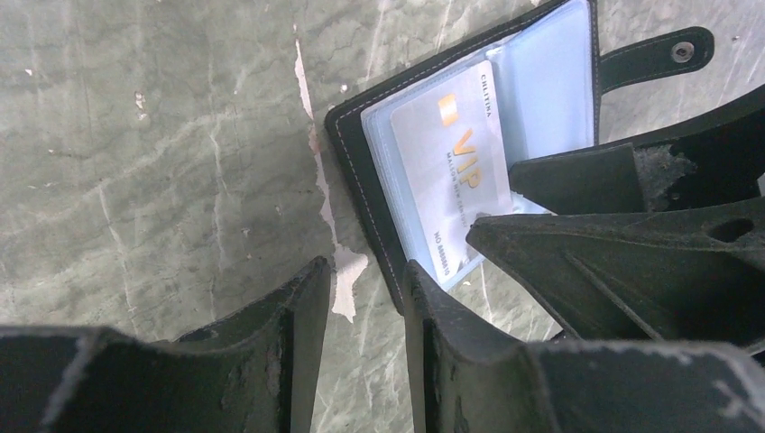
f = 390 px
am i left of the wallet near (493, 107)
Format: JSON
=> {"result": true}
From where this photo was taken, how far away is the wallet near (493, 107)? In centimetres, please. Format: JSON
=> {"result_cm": 16.6}
